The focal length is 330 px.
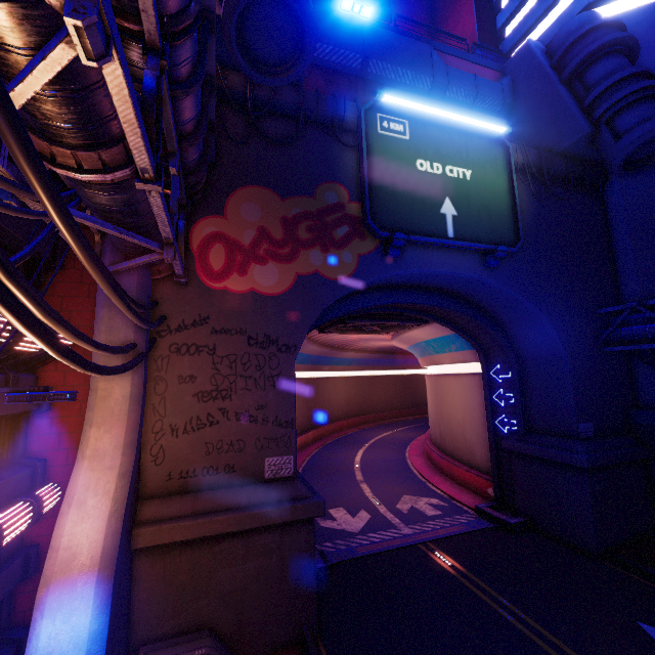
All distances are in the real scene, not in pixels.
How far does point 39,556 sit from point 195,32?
14.4 metres

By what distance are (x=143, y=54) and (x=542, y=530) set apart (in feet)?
73.6

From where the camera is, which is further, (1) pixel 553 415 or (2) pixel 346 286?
(1) pixel 553 415

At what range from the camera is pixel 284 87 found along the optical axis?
12.3 meters

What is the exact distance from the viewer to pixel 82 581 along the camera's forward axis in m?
5.85

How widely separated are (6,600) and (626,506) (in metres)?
23.3

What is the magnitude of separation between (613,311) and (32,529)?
85.0ft

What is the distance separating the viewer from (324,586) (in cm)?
1248

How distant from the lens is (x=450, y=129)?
14.4m

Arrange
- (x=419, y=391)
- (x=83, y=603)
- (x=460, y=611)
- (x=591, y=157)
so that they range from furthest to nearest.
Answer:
1. (x=419, y=391)
2. (x=591, y=157)
3. (x=460, y=611)
4. (x=83, y=603)

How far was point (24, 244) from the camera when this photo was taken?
9273 mm

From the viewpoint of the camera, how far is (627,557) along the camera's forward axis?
1343cm

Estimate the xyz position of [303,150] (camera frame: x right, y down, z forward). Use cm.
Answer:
(-92, -678, 1258)

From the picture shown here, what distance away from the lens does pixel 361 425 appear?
50938 millimetres

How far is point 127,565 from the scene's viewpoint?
8102mm

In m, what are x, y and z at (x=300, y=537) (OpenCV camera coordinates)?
(-0.83, 6.47, 10.07)

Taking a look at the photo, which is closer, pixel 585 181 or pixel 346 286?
pixel 346 286

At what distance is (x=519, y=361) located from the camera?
58.7 feet

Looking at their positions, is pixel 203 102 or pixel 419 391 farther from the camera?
pixel 419 391

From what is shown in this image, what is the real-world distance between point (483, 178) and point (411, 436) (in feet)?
111

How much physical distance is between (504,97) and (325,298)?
1744 centimetres

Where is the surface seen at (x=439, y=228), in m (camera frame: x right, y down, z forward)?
(4.57, -4.03, 13.36)

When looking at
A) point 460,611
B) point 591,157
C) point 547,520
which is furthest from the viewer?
point 591,157
